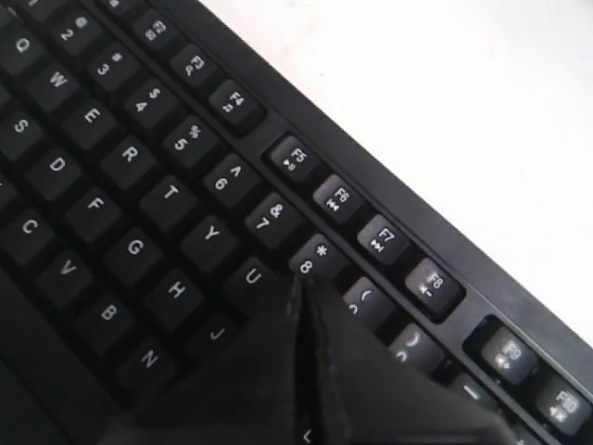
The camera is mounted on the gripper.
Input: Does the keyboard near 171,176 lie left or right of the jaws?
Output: left
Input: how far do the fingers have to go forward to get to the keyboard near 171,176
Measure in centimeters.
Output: 4.1
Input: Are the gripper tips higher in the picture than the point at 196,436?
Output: yes
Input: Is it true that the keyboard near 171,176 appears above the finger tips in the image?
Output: yes
